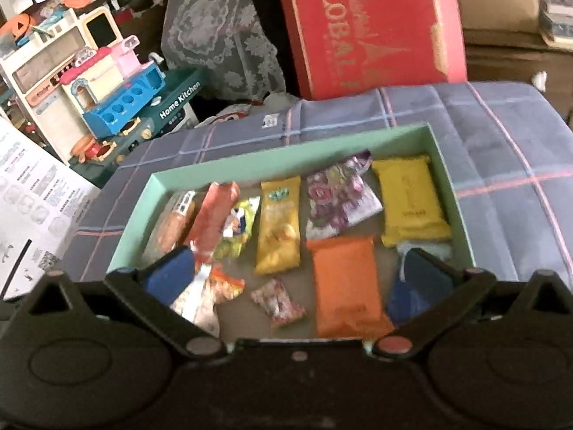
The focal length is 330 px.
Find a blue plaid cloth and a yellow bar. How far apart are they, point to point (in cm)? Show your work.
Blue plaid cloth: pixel (527, 154), depth ≈ 33.7 cm
Yellow bar: pixel (280, 228), depth ≈ 35.1 cm
Difference across the image ≈ 32.0 cm
Depth difference = 35.1 − 33.7 = 1.4 cm
Total distance = √(difference across the image² + depth difference²) = √(32.0² + 1.4²) = 32.0 cm
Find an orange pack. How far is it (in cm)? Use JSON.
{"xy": [345, 285], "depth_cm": 27.2}
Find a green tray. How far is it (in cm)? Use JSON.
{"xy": [439, 164], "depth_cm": 31.5}
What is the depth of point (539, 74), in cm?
53.7
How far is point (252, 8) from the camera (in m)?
0.869
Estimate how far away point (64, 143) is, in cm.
81.2
